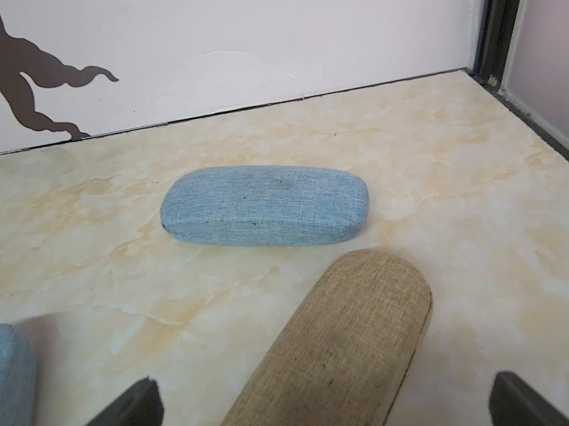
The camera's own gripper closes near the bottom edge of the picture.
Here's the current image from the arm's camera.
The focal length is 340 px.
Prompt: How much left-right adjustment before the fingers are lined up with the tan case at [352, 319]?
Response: 0.011m to the right.

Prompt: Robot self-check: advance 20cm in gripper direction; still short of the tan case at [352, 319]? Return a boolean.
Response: False

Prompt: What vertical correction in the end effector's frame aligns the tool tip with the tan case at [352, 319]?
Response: 0.043m down.

